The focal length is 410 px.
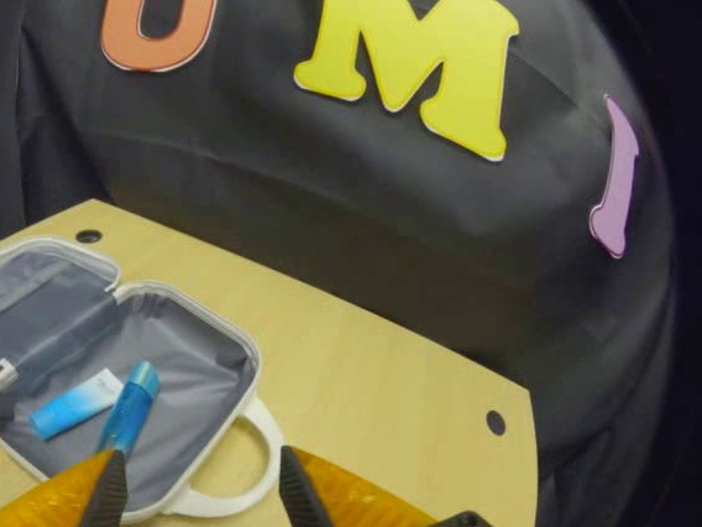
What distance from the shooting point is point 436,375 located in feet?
1.939

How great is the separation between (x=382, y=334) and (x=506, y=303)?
261 mm

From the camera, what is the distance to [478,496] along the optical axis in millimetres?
408

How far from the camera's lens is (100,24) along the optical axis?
488 millimetres

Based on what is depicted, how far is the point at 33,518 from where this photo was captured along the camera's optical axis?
6.2 centimetres

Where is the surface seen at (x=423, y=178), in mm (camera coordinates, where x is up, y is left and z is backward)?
(153, -125, -643)

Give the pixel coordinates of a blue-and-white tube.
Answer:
[74, 405]

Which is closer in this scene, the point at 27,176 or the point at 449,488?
the point at 449,488

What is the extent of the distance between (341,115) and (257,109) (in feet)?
0.442

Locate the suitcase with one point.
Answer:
(200, 353)

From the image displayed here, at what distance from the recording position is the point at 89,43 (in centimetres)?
49.9

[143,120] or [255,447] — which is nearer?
[255,447]

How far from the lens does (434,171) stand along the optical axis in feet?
2.085

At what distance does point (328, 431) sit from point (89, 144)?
65.4 centimetres

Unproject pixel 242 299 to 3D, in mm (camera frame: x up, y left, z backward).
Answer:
(-60, 158, -579)

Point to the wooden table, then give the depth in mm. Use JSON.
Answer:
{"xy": [398, 360], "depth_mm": 590}

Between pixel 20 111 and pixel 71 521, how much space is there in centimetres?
79.6

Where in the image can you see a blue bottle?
(131, 417)

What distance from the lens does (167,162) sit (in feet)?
2.106

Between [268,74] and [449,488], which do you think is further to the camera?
[268,74]

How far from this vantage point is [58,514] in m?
0.069
